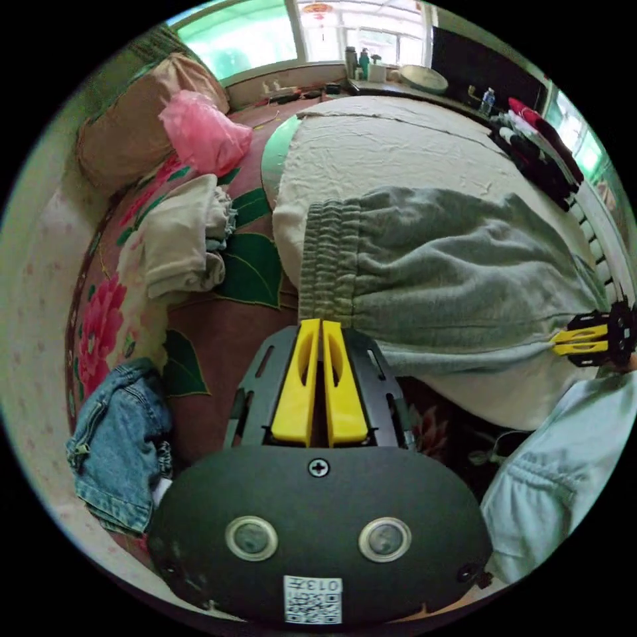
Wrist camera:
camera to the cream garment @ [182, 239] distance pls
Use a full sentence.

The cream garment @ [182, 239] is at a depth of 24.2 cm.

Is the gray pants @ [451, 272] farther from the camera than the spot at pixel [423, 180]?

no

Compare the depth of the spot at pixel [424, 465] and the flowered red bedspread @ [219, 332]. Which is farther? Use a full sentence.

Between the flowered red bedspread @ [219, 332] and the spot at pixel [424, 465], the one that lies farther from the camera is the flowered red bedspread @ [219, 332].

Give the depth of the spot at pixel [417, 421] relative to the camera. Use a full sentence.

The spot at pixel [417, 421] has a depth from the camera of 23.9 cm.

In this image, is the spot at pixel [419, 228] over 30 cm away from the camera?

no

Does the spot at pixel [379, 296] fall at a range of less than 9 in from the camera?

yes

